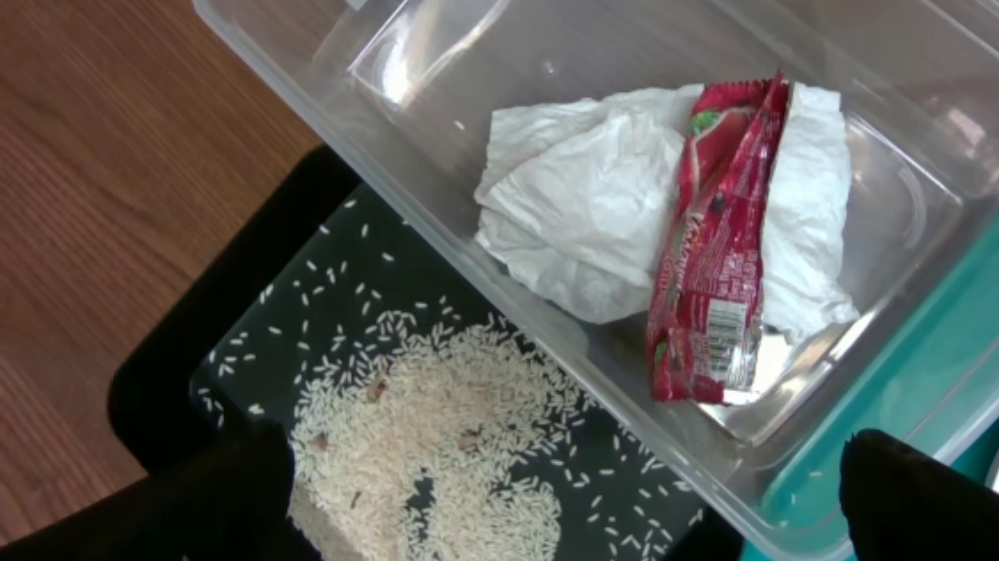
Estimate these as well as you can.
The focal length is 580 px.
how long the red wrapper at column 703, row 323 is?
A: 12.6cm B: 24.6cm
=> A
